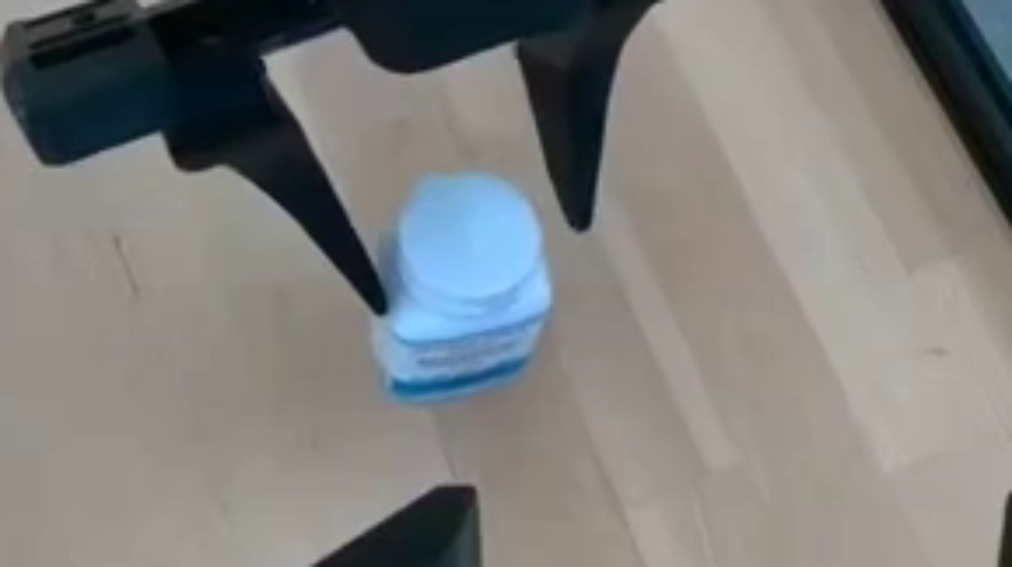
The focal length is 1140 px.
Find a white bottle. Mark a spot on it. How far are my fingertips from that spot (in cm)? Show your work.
Where the fingertips would meet: at (741, 539), depth ~ 10.9 cm
White bottle: at (463, 260), depth ~ 30.8 cm
Ahead = object depth - fingertip depth = 30.8 - 10.9 = 19.9 cm
Right of the fingertips ~ -5.6 cm
Down from the fingertips ~ -4.2 cm
Total distance = sqrt(ahead**2 + right**2 + down**2) = sqrt(19.9**2 + (-5.6)**2 + (-4.2)**2) = 21.1 cm
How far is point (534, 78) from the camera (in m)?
0.322
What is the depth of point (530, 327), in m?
0.334
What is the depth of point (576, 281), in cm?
40.5
